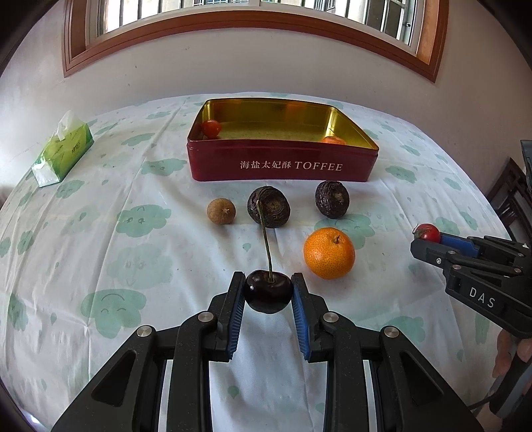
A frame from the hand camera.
Operator: teleop here, will the orange fruit near column 328, row 249 fit between the pads at 2 cm open? Yes or no?
Robot: No.
Operator: How wide does the hand have to open to take the small brown fruit near column 220, row 209?
Robot: 2.6 cm.
Operator: depth from camera for the orange fruit near column 328, row 249
Robot: 14.2 cm.
Operator: Tell which is farther away: the dark cherry near column 265, row 296 or the small brown fruit near column 220, row 209.
Robot: The small brown fruit.
Operator: What's the distance from my viewpoint to the tomato near column 425, row 231?
Robot: 14.5 cm.
